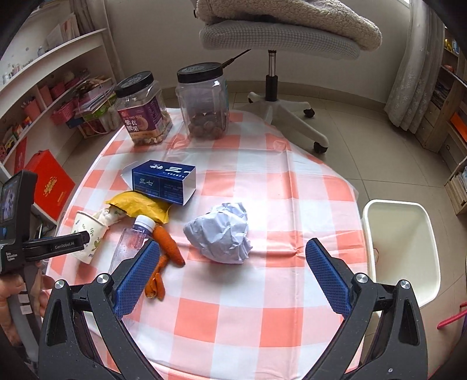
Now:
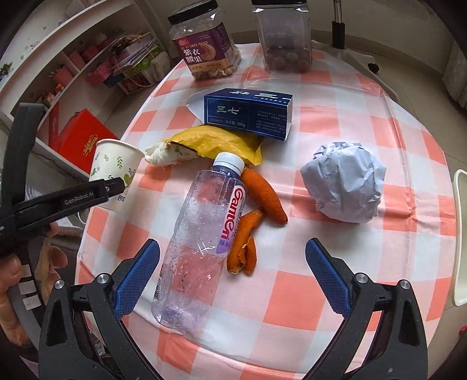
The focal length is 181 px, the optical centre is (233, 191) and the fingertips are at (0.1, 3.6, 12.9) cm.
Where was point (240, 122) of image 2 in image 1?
[154, 191]
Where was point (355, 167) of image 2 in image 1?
[215, 226]
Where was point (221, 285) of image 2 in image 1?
[144, 307]
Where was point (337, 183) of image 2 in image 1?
[203, 237]
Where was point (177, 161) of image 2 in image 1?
[117, 221]
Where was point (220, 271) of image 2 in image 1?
[143, 296]
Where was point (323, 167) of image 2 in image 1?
[193, 227]
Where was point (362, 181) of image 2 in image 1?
[221, 235]
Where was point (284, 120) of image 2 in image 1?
[181, 191]
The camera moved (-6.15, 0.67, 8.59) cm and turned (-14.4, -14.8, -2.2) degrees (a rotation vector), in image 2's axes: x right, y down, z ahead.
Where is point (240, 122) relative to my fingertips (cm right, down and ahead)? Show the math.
Match in image 1: (154, 191)
Lens distortion: too large to triangulate
Estimated depth ≈ 20.1 cm
Right of the camera ≈ 0.8 cm
Down from the camera ≈ -8.1 cm
From the fingertips = (right, down, depth) - fingertips = (0.8, -8.1, 20.1) - (0.1, 3.6, 12.9) = (0.7, -11.7, 7.2) cm
Between the fingers? no
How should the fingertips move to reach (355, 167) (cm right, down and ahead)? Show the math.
Match in image 1: (215, 226)
Lens distortion: too large to triangulate
Estimated depth ≈ 11.3 cm
Right of the camera ≈ 9.2 cm
Down from the camera ≈ -1.8 cm
From the fingertips = (right, down, depth) - fingertips = (9.2, -1.8, 11.3) - (0.1, 3.6, 12.9) = (9.1, -5.4, -1.6) cm
Between the fingers? no
